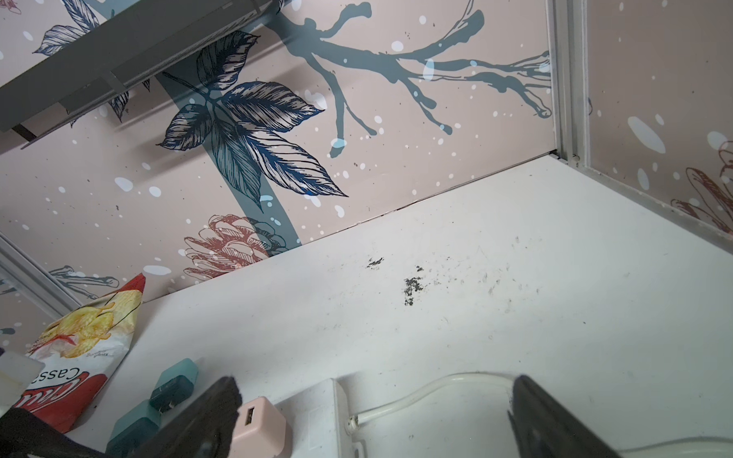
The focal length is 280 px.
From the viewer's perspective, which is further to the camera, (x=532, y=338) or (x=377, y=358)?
(x=377, y=358)

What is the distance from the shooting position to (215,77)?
19.78 inches

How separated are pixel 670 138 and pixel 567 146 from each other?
18.4 cm

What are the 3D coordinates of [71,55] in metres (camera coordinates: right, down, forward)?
(-0.347, -0.191, 0.337)

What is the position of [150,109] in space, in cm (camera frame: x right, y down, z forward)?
(-40.4, -20.9, 53.1)

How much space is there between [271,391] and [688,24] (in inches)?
21.79

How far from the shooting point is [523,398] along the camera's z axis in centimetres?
8.4

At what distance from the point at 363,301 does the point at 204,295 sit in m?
0.394

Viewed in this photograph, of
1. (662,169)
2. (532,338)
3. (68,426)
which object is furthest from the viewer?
(68,426)

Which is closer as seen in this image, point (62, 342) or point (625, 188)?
point (625, 188)

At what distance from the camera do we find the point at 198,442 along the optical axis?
0.075m

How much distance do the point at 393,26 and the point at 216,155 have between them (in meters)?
0.401

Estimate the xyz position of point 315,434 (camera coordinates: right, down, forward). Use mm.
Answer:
(-40, 153, 219)

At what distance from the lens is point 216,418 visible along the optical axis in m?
0.082

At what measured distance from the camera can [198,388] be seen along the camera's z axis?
1.194 ft

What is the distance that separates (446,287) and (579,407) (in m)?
0.160

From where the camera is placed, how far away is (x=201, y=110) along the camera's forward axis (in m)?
0.528

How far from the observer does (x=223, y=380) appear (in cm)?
9.0

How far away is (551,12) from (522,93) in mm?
109

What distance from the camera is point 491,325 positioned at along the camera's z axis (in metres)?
0.267

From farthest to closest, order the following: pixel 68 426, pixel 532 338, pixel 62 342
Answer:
pixel 62 342
pixel 68 426
pixel 532 338

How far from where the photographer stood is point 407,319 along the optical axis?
0.316 metres

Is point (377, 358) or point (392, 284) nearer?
point (377, 358)
